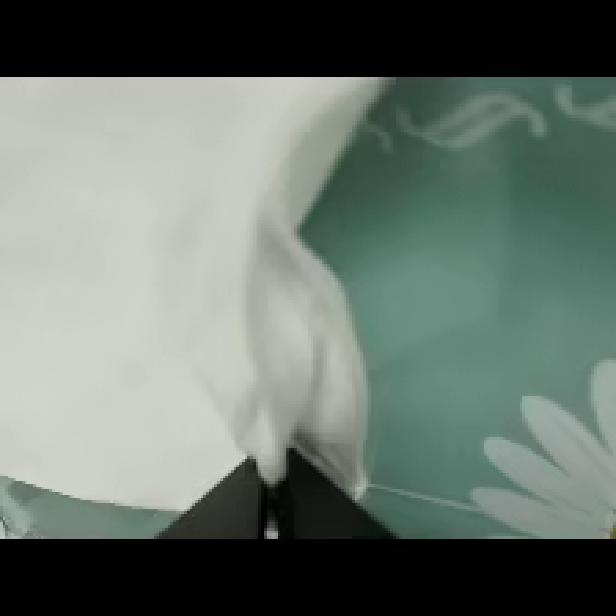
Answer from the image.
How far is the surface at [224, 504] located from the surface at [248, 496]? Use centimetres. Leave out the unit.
0.7

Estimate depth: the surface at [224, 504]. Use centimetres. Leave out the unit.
14.9

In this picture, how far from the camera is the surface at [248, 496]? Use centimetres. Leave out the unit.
15.3

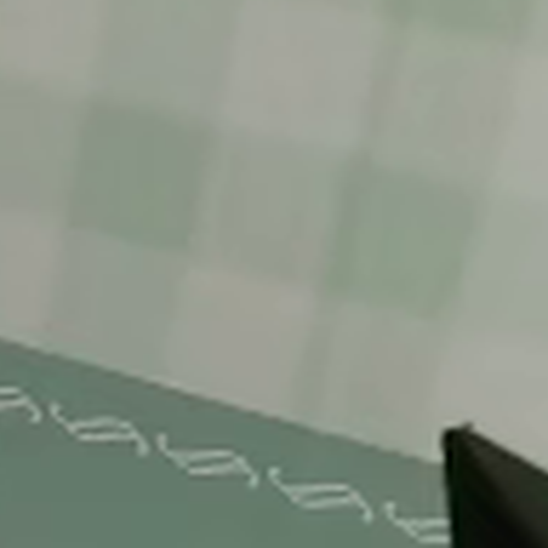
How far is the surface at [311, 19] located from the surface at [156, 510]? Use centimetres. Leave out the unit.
15.7

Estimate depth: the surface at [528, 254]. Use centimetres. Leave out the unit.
36.8

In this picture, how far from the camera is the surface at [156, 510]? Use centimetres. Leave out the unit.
40.6

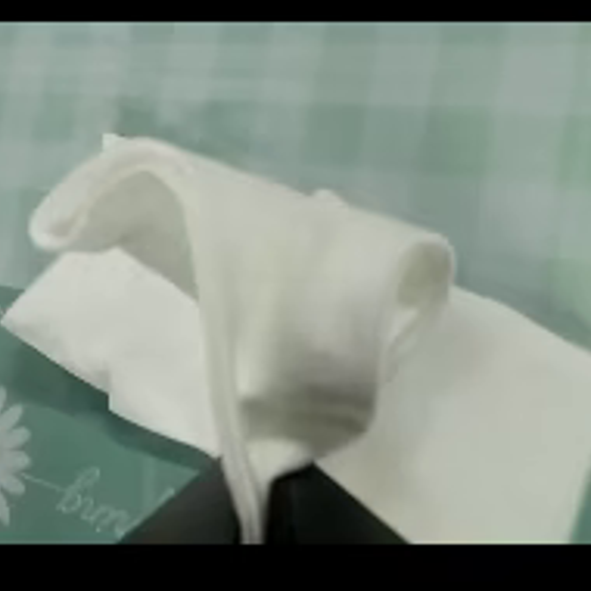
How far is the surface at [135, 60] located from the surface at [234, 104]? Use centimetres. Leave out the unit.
10.1

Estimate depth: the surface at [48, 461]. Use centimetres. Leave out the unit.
52.9

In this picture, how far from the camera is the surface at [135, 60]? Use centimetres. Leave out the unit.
54.7

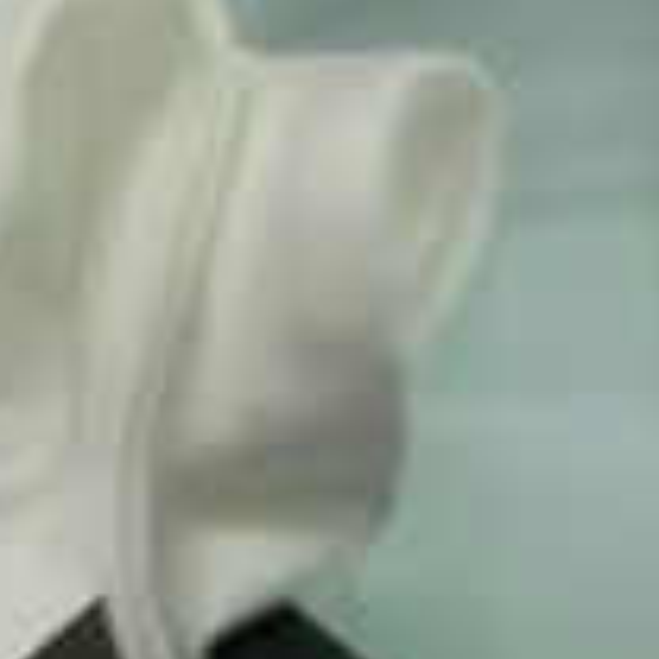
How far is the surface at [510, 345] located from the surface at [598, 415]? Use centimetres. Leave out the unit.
2.1

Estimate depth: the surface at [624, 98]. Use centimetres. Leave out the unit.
26.3

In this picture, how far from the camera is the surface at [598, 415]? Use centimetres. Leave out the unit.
27.3

